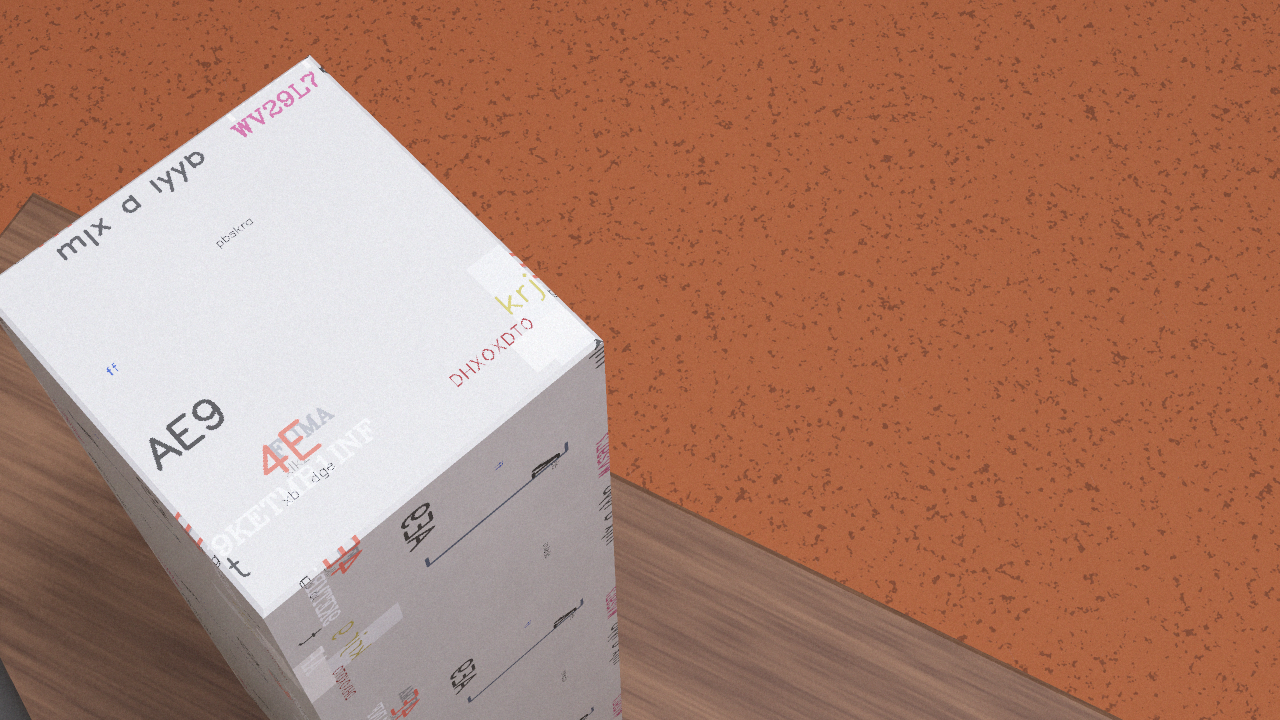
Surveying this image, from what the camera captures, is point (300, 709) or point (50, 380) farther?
point (300, 709)

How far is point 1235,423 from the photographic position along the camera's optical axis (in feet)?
4.83

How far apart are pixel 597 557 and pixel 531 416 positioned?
0.08 metres

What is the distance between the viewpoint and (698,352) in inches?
59.15

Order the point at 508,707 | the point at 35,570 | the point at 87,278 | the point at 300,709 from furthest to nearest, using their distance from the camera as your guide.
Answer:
the point at 35,570, the point at 508,707, the point at 300,709, the point at 87,278

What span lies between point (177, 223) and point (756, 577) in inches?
9.26

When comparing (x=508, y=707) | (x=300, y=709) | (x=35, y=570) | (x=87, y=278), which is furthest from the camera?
(x=35, y=570)

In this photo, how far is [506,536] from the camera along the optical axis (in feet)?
1.01

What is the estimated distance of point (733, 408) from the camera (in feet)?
4.86

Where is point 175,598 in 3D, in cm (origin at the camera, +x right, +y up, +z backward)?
(-12.0, -6.1, -48.2)

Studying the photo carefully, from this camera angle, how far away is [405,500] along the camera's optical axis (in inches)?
10.48

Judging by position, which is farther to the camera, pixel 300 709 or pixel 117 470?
pixel 300 709

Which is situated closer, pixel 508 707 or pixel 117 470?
pixel 117 470

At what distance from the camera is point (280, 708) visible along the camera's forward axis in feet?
1.27

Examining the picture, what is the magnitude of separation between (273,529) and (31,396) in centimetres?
27.0

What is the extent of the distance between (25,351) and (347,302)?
2.03 inches

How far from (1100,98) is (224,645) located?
1.33m

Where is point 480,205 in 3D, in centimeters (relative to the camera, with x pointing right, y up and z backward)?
(-13.3, 12.9, -156.5)

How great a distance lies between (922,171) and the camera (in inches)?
62.11

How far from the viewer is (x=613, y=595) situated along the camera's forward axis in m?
0.38

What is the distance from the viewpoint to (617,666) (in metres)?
0.42

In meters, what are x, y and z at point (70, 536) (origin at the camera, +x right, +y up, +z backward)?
(-0.149, -0.046, -0.490)
